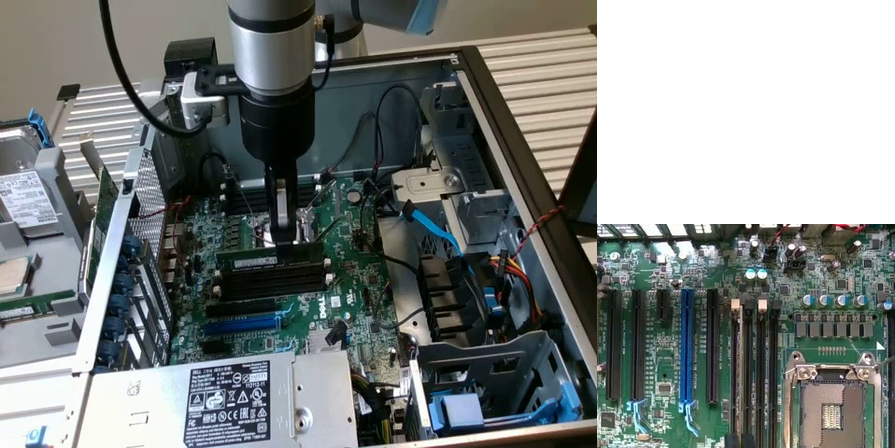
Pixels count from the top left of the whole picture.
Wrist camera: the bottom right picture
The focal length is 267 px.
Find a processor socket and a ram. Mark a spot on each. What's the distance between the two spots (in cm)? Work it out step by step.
Processor socket: pixel (832, 411), depth ≈ 21.1 cm
Ram: pixel (743, 371), depth ≈ 21.5 cm
Gap in the image plane ≈ 7.7 cm
Depth gap = 21.5 - 21.1 = 0.4 cm
Distance = sqrt(gap in the image plane^2 + depth gap^2) = sqrt(7.7^2 + 0.4^2) = 7.7 cm
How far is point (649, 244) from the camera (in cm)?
22.5
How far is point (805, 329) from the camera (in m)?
0.210
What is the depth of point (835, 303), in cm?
21.2
